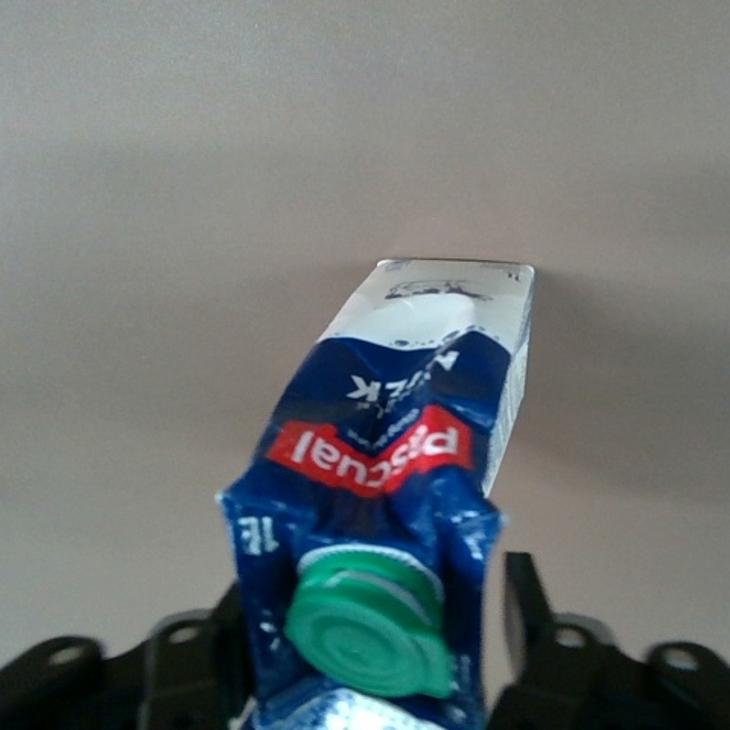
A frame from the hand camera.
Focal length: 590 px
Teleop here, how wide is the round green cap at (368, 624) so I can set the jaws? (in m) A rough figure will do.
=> 0.03
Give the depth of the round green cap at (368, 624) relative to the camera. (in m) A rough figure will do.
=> 0.11
